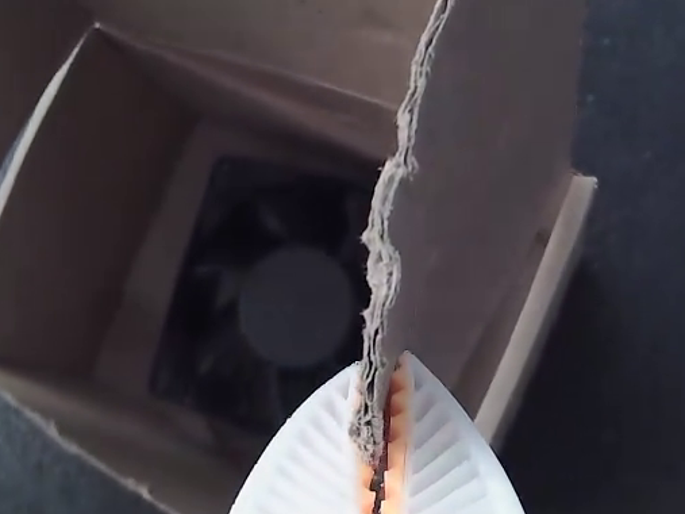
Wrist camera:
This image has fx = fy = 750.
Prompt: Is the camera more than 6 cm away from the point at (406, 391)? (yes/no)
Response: Yes.

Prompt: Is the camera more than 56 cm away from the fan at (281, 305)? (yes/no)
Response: No.

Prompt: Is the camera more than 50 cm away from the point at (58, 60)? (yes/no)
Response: No.

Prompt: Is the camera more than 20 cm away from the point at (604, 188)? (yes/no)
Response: Yes.

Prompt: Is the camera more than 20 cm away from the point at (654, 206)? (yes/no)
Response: Yes.

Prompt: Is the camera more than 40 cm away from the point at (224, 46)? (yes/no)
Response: No.

